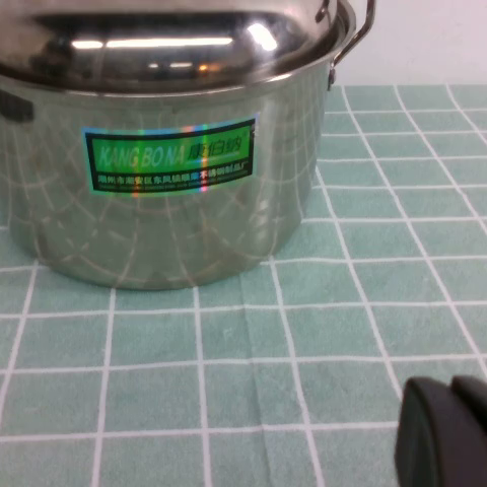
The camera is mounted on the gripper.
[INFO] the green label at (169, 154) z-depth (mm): 300
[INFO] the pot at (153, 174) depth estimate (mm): 306
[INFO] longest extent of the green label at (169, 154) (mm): 84
